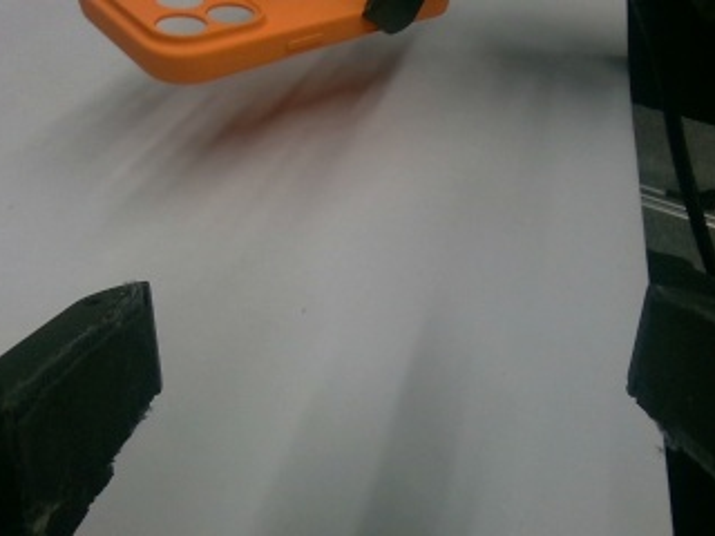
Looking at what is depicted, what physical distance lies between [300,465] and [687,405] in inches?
4.11

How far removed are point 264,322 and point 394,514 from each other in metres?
0.076

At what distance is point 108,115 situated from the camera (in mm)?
234

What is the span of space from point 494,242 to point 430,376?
2.97 inches

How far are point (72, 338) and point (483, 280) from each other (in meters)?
0.162

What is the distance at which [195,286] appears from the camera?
18.0cm

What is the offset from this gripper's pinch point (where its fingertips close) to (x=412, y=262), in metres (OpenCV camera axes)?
(0.014, -0.010, 0.087)

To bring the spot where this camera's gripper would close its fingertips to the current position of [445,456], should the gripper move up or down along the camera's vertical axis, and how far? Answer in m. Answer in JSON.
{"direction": "down", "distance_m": 0.052}

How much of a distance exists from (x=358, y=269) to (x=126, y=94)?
0.157m

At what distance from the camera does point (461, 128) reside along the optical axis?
266 millimetres

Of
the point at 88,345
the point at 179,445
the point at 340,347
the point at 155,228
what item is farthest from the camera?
the point at 155,228

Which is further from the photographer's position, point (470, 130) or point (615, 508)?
point (470, 130)

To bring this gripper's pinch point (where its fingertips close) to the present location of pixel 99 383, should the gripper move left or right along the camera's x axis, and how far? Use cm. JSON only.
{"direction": "left", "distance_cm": 4.6}

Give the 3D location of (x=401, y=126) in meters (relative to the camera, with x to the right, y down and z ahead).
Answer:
(0.023, -0.076, 0.259)

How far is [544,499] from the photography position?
14.9 centimetres

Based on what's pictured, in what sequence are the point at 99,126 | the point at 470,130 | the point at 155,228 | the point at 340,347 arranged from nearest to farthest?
1. the point at 340,347
2. the point at 155,228
3. the point at 99,126
4. the point at 470,130

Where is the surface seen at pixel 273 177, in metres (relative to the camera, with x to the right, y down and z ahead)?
(-0.038, -0.041, 0.222)

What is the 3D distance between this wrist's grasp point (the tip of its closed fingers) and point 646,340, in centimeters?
5.2

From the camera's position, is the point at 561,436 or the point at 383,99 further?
the point at 383,99

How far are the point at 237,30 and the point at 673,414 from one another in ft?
0.551

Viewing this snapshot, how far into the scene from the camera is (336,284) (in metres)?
0.189

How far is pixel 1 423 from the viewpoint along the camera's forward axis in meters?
0.053

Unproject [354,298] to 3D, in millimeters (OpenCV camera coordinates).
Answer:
(-1, 12, 186)

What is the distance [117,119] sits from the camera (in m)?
0.233

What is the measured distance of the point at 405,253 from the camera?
20.4 centimetres

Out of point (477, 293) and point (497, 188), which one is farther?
point (497, 188)

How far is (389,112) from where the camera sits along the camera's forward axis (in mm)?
266
